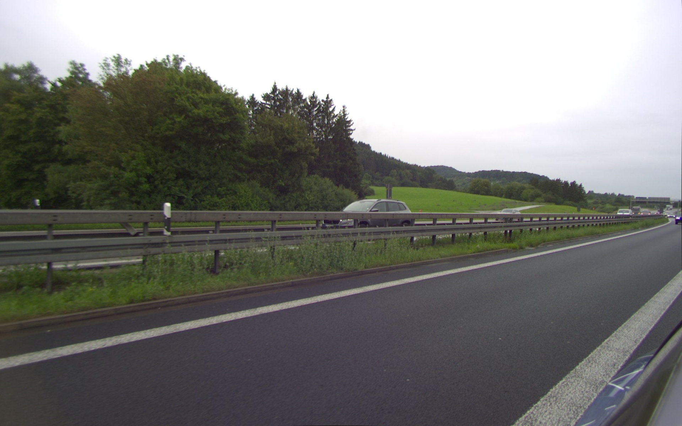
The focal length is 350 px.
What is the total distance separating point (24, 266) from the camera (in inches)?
194

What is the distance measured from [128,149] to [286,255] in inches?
653

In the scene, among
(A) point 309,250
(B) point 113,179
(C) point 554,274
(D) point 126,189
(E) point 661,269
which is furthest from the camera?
(D) point 126,189

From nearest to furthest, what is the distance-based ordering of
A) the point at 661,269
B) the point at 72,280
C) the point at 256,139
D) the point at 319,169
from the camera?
the point at 72,280 < the point at 661,269 < the point at 256,139 < the point at 319,169

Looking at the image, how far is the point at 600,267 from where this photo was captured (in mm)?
9294

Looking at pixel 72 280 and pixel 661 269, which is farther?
pixel 661 269

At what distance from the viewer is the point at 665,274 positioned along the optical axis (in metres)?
8.53

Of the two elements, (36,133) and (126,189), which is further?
(36,133)

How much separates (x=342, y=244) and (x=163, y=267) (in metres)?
4.02

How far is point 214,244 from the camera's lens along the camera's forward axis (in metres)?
6.76

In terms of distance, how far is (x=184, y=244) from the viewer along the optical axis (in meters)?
5.99

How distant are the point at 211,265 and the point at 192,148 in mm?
17536

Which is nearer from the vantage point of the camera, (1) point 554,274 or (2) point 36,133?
(1) point 554,274

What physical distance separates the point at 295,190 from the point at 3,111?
28566mm

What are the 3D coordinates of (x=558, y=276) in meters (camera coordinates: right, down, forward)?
(4.99, 1.46, 7.92)

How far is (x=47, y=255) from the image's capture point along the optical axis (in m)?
5.13

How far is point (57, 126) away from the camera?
2704cm

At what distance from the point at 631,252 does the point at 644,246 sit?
327 cm

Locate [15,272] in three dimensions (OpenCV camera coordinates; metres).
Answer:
(-5.07, 0.97, 5.56)

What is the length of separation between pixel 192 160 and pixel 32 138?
17770 mm

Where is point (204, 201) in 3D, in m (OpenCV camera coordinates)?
(-8.55, -0.47, 22.86)

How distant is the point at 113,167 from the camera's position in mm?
20054

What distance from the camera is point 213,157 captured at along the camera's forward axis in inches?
966
